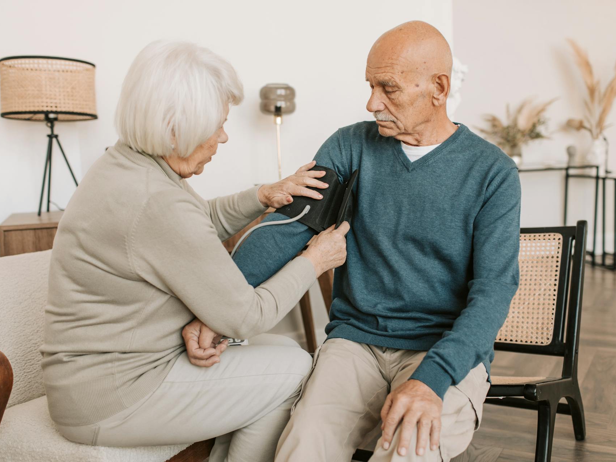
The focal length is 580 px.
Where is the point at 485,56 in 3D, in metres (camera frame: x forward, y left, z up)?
(5.35, -1.65, 1.63)

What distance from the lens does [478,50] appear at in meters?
5.34

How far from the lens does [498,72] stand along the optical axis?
17.6 ft

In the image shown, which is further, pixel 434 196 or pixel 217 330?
pixel 434 196

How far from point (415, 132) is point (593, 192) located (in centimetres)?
472

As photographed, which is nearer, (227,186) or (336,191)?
(336,191)

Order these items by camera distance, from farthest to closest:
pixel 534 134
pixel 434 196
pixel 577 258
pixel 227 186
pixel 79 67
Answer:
pixel 534 134 > pixel 227 186 > pixel 79 67 > pixel 577 258 > pixel 434 196

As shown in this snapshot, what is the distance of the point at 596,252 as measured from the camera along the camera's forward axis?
563 centimetres

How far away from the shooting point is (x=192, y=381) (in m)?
1.21

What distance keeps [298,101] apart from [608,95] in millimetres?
3669

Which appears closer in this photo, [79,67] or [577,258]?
[577,258]

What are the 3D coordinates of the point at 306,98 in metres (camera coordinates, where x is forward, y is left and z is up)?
(2.91, 0.01, 0.67)

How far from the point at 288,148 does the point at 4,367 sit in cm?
194

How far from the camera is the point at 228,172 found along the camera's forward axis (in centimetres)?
286

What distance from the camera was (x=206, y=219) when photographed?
1.11 metres

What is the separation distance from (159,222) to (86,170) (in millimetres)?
1872

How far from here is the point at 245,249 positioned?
145 centimetres

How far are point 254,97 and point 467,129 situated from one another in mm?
1532

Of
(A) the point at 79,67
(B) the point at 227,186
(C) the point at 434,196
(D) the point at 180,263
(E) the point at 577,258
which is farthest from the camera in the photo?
(B) the point at 227,186

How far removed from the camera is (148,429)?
46.3 inches

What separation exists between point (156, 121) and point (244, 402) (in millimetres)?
611

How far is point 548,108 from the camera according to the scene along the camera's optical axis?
5.47 metres

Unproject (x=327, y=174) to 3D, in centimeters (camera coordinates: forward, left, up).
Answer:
(150, -5, 15)
